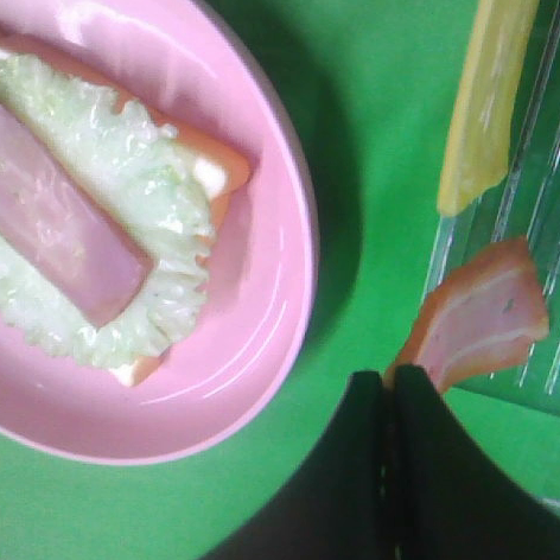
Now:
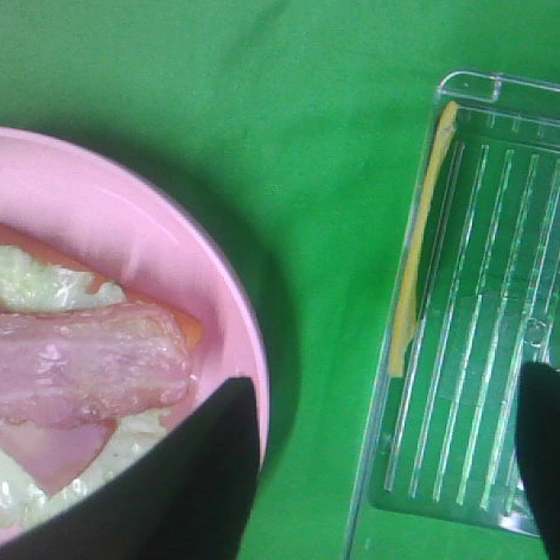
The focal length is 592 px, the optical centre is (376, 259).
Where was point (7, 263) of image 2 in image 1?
[28, 76]
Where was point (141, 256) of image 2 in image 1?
[180, 77]
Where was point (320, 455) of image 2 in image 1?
[386, 320]
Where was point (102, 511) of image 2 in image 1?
on the gripper
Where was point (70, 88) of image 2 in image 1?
out of view
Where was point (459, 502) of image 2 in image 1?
[548, 390]
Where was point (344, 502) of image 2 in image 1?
hidden
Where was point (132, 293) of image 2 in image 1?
[161, 116]
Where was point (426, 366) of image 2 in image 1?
[518, 226]
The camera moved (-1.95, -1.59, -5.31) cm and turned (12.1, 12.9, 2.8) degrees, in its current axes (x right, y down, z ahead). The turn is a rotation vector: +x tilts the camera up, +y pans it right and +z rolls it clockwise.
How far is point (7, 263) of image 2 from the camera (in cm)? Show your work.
In image 1: (28, 76)
Lens distortion: small
Without the rotation = (28, 76) rotated by (-12.1, -12.9, -2.8) degrees = (-168, 209)
Disparity in x = -168 - 7 = -175 px
Pixels from centre = -168 - 376 = -544 px
Depth = (focal length * move right - pixels from centre * move ahead) / disparity = (592 * (-1.95) - (-544) * (-5.31)) / (-175) = (-1154.4 - 2888.64) / (-175) = -4043.04 / (-175) = 23.1 cm
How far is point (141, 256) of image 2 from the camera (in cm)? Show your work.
In image 1: (180, 77)
Lens distortion: small
Without the rotation = (180, 77) rotated by (-12.1, -12.9, -2.8) degrees = (23, 209)
Disparity in x = 23 - 141 = -118 px
Pixels from centre = 23 - 376 = -353 px
Depth = (focal length * move right - pixels from centre * move ahead) / disparity = (592 * (-1.95) - (-353) * (-5.31)) / (-118) = (-1154.4 - 1874.43) / (-118) = -3028.83 / (-118) = 25.7 cm
